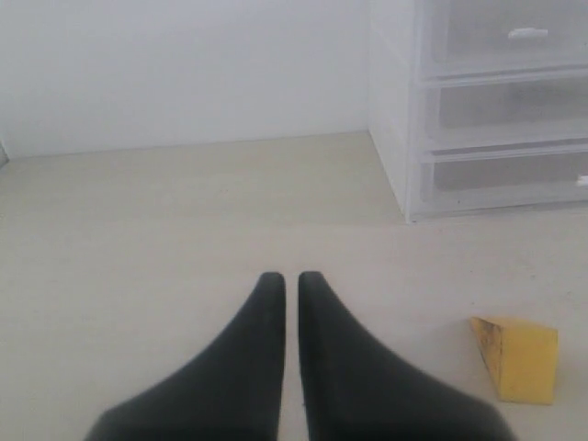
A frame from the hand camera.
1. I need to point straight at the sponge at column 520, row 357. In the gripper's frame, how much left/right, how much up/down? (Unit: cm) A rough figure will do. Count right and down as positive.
[14, 12]
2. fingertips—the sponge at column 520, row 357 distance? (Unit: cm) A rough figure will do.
23
